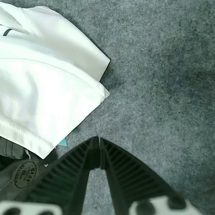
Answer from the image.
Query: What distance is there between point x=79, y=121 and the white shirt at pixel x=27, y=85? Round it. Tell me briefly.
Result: About 6cm, straight-line.
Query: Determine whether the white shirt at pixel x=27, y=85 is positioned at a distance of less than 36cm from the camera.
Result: yep
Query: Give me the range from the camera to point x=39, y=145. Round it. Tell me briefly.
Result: The camera is 22cm from point x=39, y=145.
